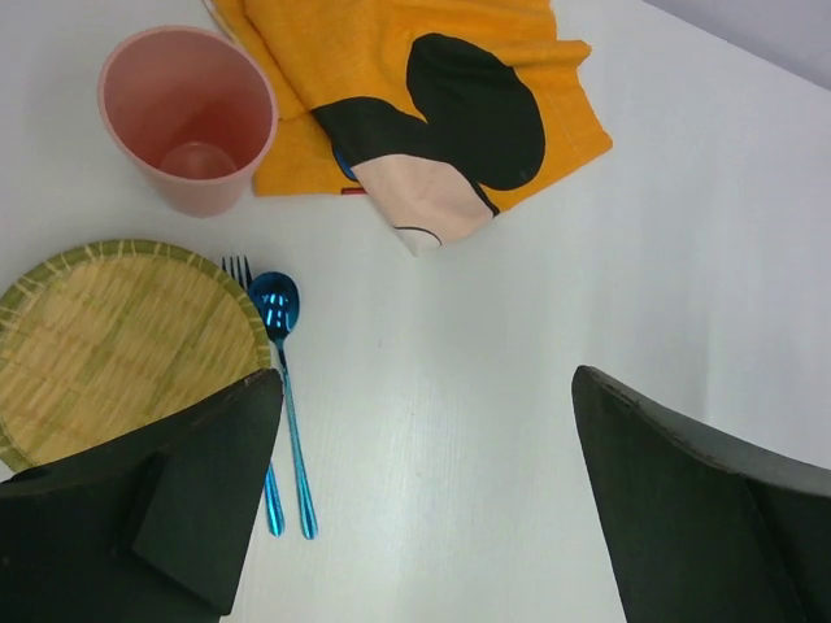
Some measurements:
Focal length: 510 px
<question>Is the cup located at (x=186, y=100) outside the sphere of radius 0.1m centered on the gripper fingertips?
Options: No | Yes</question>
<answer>Yes</answer>
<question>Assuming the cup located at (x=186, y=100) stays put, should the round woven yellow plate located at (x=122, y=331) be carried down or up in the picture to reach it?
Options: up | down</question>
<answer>up</answer>
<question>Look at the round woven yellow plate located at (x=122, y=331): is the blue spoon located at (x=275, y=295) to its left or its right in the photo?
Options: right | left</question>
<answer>right</answer>
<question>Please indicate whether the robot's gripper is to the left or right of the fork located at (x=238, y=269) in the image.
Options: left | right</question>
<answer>right</answer>
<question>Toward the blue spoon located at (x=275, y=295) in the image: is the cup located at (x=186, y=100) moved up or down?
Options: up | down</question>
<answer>down</answer>
